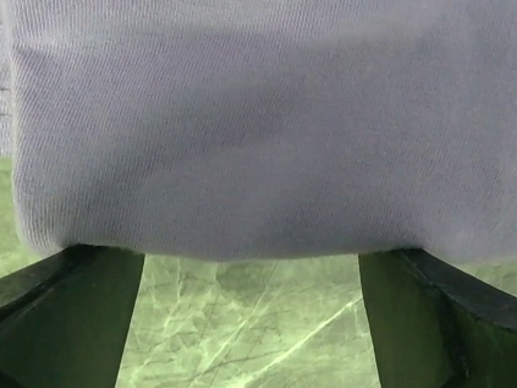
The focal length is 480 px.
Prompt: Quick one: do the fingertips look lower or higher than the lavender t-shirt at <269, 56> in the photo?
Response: lower

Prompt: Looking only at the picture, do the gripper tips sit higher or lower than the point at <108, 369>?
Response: higher

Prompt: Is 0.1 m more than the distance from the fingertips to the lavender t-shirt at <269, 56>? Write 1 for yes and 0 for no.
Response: 1

